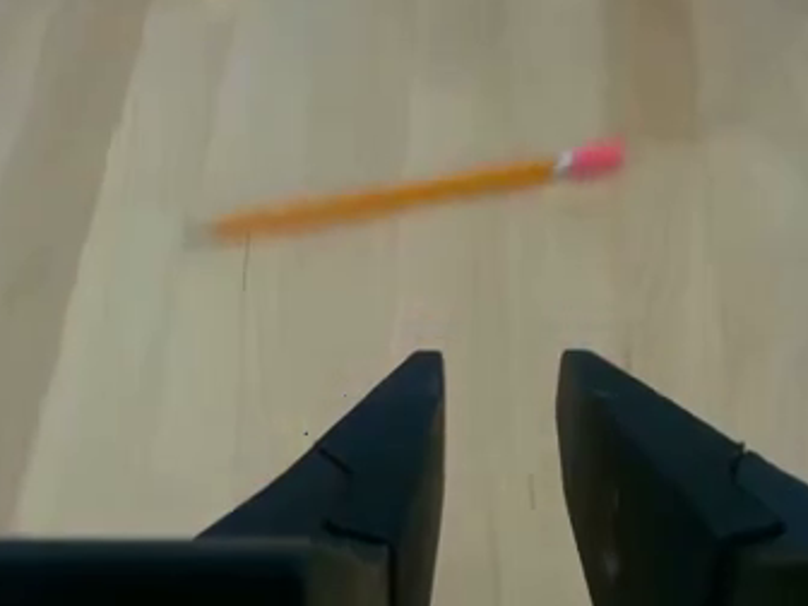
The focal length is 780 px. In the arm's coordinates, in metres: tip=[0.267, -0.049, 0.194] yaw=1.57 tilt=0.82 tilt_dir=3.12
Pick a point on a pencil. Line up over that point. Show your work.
Pencil: at (412, 193)
Going straight down, the gripper lands at: (450, 563)
Error right in the picture ≈ -0.015 m
Error up in the picture ≈ 0.158 m
Picture right, in the arm's axes = (cos(yaw), sin(yaw)) = (cos(1.57), sin(1.57)) = (0.001, 1.000)
Picture up, in the arm's axes = (-sin(yaw), cos(yaw)) = (-1.000, 0.001)
Move = error right × picture right + error up × picture up = -0.015 × (0.001, 1.000) + 0.158 × (-1.000, 0.001) = (-0.158, -0.015) m
Goal = tip + move = (0.267, -0.049) + (-0.158, -0.015) = (0.109, -0.064) m
Distance to move = √((-0.158)² + (-0.015)²) = 0.159 m
Lined up to begin with (within 0.02 m)? 0.159 ≥ 0.02, so no
